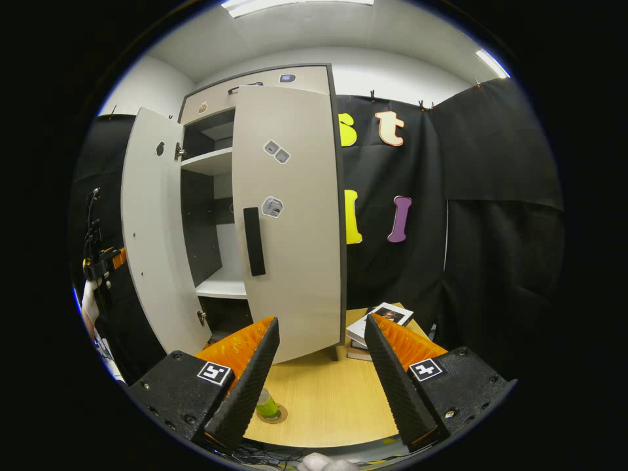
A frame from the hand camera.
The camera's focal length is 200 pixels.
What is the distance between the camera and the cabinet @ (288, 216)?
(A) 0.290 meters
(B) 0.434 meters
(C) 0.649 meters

B

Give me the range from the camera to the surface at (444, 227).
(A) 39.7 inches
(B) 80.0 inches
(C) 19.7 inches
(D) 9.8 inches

A

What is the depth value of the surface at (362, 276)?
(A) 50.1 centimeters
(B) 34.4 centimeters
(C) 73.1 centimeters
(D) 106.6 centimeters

D

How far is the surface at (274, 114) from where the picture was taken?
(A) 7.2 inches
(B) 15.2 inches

B

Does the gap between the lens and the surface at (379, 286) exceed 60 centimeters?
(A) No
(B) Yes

B

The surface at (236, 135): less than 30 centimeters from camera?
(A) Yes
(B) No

B

